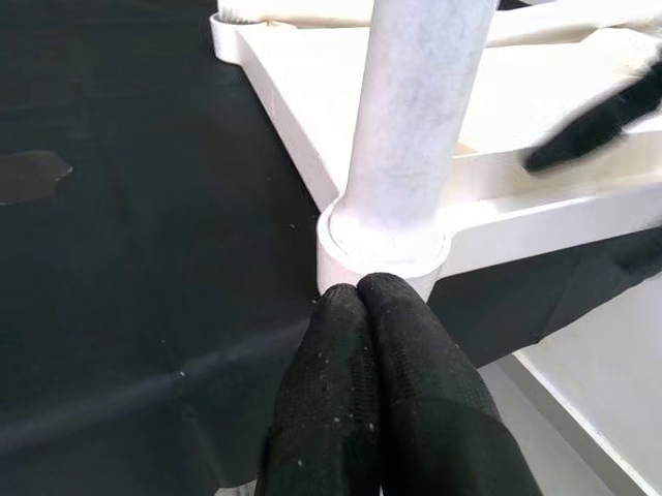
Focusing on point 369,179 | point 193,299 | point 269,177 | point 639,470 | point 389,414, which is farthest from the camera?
point 639,470

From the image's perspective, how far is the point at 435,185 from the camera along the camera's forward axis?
0.569 ft

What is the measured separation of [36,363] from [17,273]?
6.2 cm

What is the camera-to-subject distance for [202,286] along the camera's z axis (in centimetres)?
23.3

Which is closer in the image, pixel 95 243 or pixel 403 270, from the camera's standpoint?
pixel 403 270

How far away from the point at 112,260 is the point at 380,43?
0.188 meters

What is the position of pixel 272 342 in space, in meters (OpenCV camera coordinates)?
(-0.031, 0.048, 0.215)

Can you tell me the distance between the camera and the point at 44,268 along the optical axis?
0.232 m

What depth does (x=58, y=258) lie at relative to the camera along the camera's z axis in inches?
9.33

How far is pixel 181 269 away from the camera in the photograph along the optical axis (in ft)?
0.785

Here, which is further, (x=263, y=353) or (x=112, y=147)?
(x=112, y=147)

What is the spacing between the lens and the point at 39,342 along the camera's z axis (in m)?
0.203

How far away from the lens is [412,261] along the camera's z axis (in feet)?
0.613

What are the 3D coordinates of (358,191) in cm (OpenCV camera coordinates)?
(1.0, -2.4, 18.2)

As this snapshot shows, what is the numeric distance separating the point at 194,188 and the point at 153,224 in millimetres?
41

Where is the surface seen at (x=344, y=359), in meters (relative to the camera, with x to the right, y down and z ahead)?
(0.002, 0.017, 0.065)

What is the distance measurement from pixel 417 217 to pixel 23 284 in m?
0.209

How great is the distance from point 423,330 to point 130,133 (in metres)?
0.324

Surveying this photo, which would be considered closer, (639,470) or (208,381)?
(208,381)

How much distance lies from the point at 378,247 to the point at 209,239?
0.386 feet

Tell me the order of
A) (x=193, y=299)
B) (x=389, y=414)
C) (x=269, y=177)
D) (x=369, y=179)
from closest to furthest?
(x=389, y=414), (x=369, y=179), (x=193, y=299), (x=269, y=177)

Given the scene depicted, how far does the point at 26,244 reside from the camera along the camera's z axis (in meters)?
0.242

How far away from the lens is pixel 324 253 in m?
0.201
